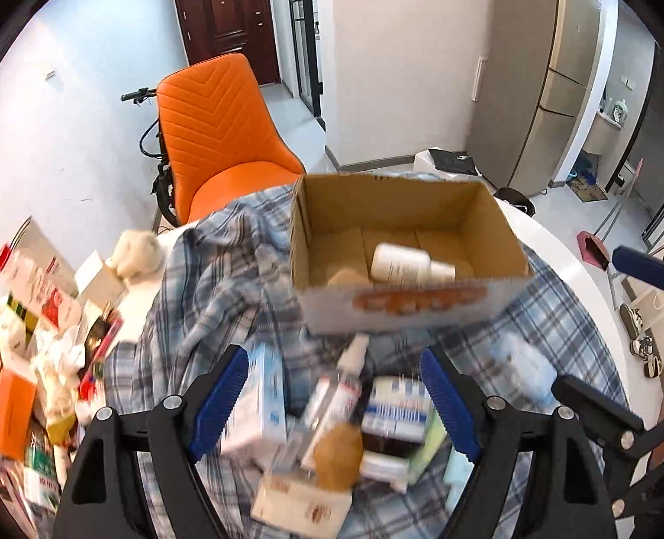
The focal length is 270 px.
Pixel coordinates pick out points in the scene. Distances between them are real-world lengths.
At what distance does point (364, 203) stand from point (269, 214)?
0.488 feet

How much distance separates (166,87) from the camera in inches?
23.99

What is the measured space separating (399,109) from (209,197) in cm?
116.0

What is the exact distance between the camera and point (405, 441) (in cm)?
15.8

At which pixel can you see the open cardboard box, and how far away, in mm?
[404,209], 293 mm

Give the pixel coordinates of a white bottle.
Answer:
(404,263)

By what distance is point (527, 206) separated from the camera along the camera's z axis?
3.544ft

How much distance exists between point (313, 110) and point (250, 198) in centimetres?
232.5

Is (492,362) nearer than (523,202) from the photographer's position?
Yes

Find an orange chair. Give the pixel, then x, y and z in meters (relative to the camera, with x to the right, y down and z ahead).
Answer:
(218, 131), at (-0.413, -0.503, 0.811)

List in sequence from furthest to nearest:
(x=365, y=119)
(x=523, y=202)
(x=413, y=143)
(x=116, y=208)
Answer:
1. (x=413, y=143)
2. (x=365, y=119)
3. (x=523, y=202)
4. (x=116, y=208)

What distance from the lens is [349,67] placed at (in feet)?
3.432

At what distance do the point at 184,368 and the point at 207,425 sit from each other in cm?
19.8

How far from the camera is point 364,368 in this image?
22.9cm

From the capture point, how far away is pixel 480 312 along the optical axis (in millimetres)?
234

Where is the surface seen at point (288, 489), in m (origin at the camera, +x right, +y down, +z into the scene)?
(-0.034, 0.168, 0.151)

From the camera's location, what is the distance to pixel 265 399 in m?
0.171

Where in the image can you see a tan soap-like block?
(346, 277)

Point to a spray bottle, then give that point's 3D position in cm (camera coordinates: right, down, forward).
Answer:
(343, 374), at (1.0, 8.7, 20.9)

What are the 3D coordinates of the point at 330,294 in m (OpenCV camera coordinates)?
(-0.001, 0.018, 0.188)

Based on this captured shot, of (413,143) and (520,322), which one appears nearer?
(520,322)

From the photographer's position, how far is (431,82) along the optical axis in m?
1.177

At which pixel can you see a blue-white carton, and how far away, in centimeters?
(259,400), 17.0 centimeters
